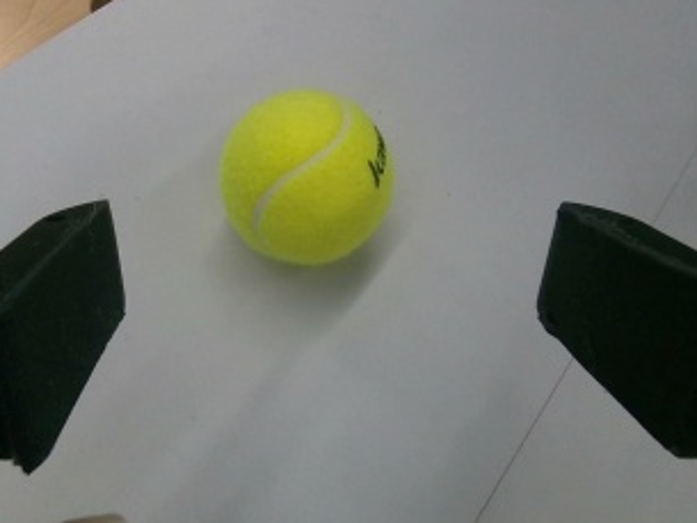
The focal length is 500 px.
Seen from the camera, the tennis ball lies at a depth of 6 inches.
